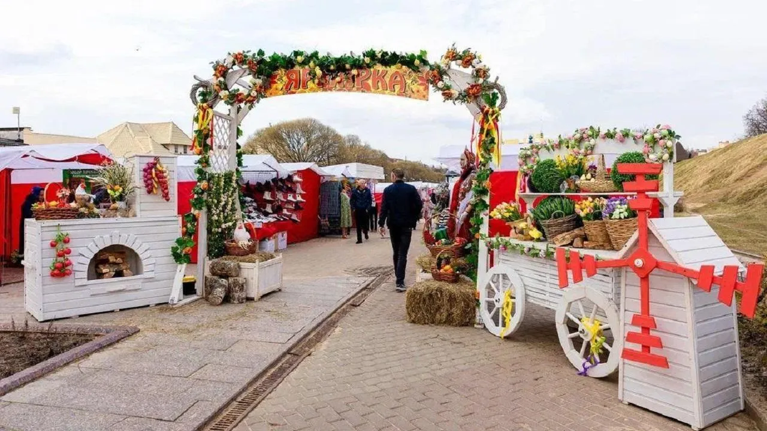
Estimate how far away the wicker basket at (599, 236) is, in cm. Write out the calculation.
Edges: (598, 220), (598, 249)
Actual size ≈ 26.4 cm
Apparent size = 249 − 220 = 29 px
Focal length ≈ 530 px
Distance = focal length × actual size / apparent size = 530 × 26.4 / 29 = 482.5 cm
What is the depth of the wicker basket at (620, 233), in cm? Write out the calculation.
Edges: (619, 219), (619, 250)
Actual size ≈ 26.3 cm
Apparent size = 250 − 219 = 31 px
Distance = focal length × actual size / apparent size = 530 × 26.3 / 31 = 449.6 cm
